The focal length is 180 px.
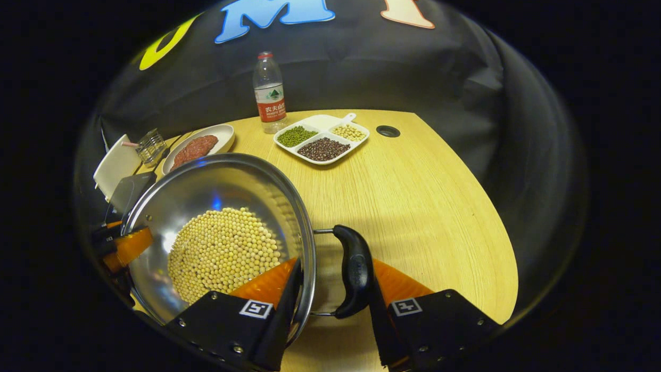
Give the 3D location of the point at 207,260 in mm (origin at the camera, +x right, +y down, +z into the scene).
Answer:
(-150, 101, 149)

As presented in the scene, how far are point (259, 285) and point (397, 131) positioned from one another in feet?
1.300

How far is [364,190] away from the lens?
23.5cm

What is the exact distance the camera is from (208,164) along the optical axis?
0.589 ft

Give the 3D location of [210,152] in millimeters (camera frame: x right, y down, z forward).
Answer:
(-279, -90, 320)

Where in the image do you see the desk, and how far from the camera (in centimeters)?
(428, 197), 22.1 centimeters

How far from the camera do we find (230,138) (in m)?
0.308

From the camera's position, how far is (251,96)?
15.74 inches

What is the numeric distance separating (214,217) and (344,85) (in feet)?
1.502

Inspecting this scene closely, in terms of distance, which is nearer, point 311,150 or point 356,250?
point 356,250

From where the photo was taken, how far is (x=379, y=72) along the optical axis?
13.94 inches

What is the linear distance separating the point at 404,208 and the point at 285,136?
0.891ft

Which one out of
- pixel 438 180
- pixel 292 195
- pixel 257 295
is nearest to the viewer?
pixel 257 295

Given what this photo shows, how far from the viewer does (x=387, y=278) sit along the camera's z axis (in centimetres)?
9.7

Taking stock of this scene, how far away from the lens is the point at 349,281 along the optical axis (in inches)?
3.97

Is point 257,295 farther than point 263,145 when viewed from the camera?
No

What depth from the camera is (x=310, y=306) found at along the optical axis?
8.3cm

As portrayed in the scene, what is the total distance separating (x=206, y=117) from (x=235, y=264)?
0.545 m
